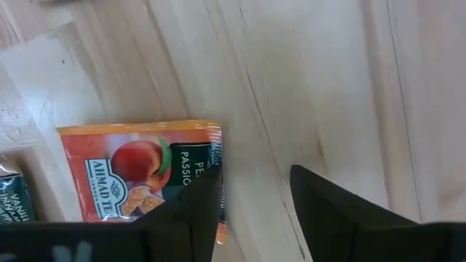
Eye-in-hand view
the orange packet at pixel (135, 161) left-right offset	0.057 metres to the left.
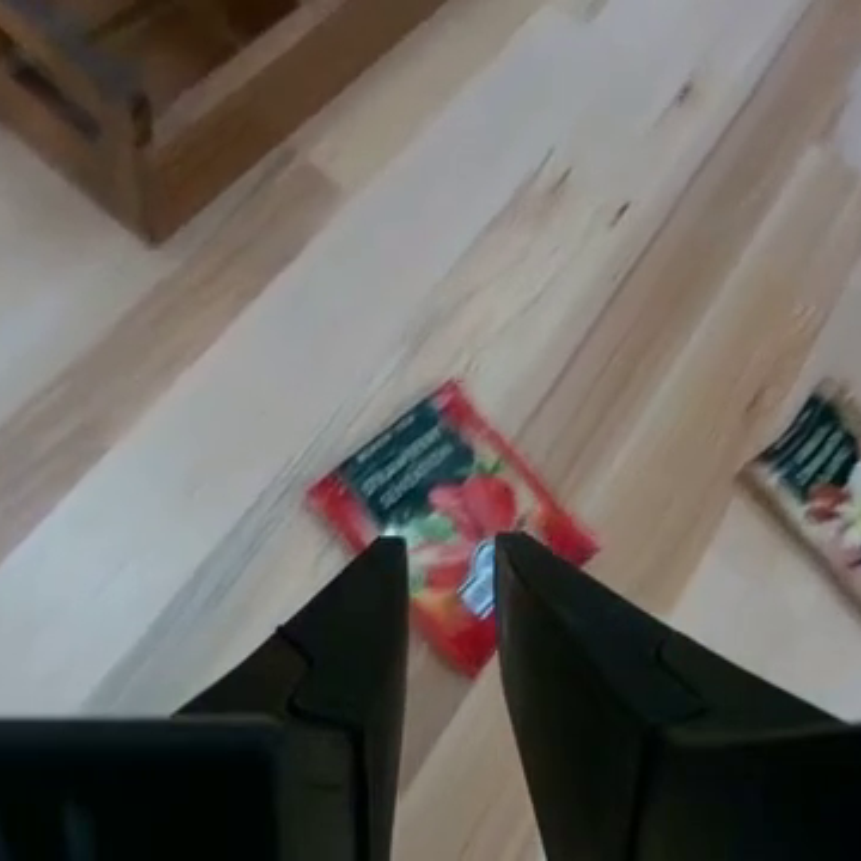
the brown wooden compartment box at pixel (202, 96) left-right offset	0.064 metres to the left.
